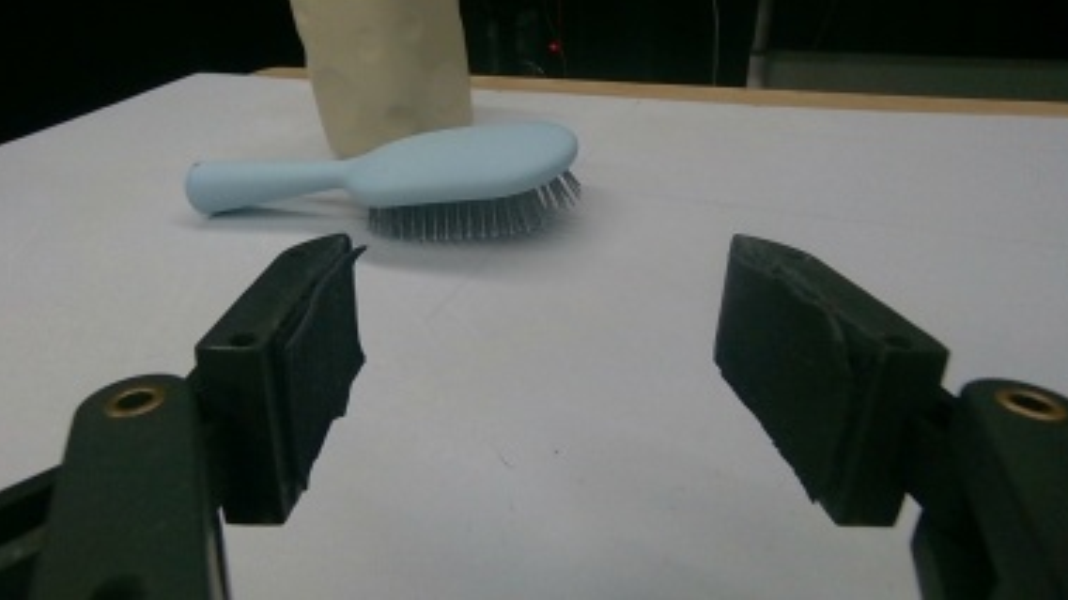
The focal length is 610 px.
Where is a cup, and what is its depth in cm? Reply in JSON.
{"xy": [376, 15], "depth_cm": 32.8}
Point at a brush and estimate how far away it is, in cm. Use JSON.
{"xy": [472, 184], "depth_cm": 26.9}
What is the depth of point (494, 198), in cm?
27.1
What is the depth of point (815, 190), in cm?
30.7
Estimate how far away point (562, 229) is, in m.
0.301
